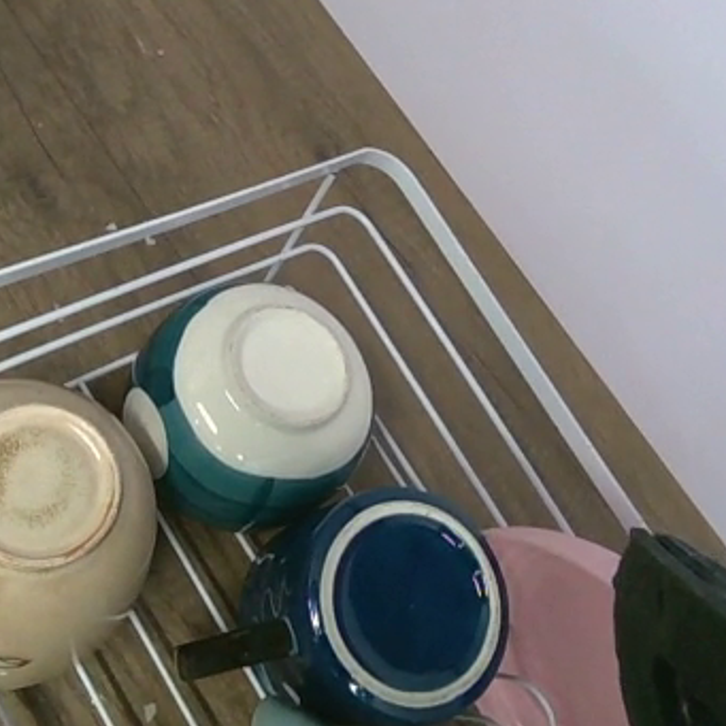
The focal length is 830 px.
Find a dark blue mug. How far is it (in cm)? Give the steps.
Position in the image: (373, 607)
Edges: (321, 715), (388, 491)
Apparent size = √((388 - 321)² + (715 - 491)²) = 234 px
True size ≈ 8.1 cm
Distance = focal length × true size / apparent size = 830 × 8.1 / 234 = 28.7 cm
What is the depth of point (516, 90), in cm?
52.7
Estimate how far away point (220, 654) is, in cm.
29.9
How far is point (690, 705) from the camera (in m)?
0.079
